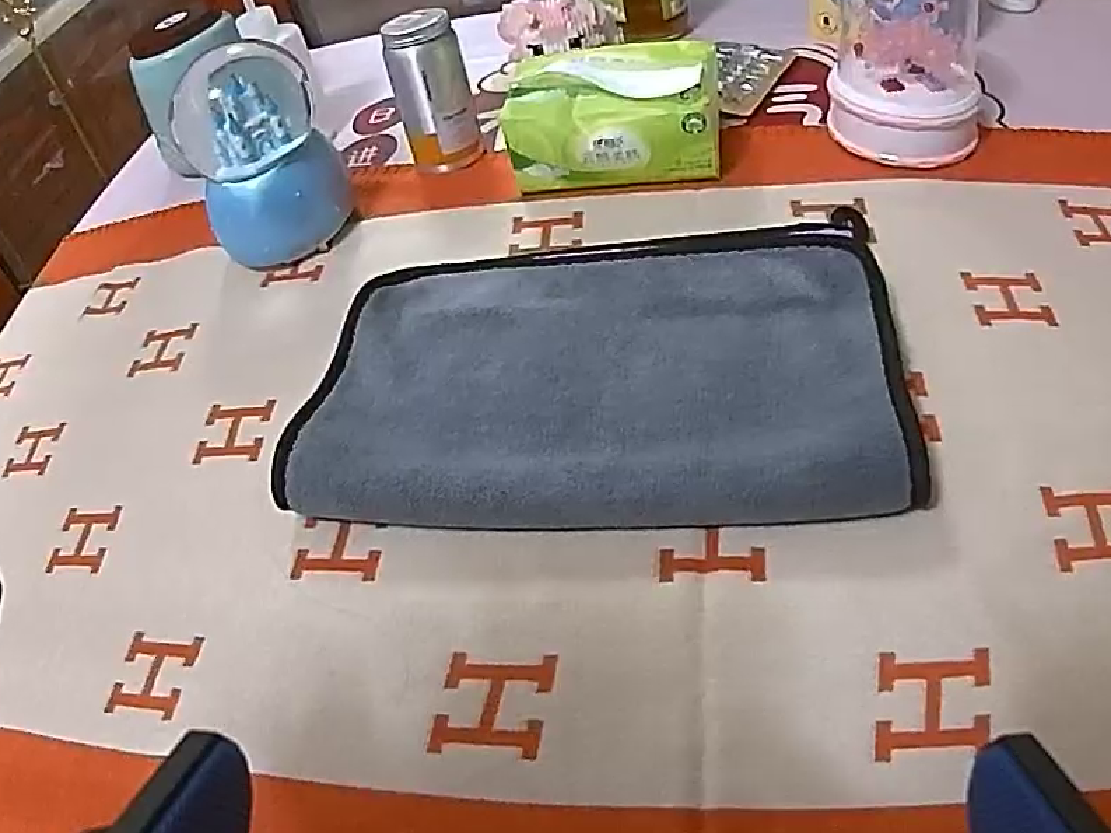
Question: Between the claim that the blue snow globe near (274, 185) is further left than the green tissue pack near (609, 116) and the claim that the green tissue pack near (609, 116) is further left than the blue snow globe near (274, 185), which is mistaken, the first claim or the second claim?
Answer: the second claim

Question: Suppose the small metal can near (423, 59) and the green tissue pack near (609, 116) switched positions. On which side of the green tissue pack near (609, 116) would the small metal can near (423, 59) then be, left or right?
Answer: right

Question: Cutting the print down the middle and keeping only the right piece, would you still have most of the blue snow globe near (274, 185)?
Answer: no

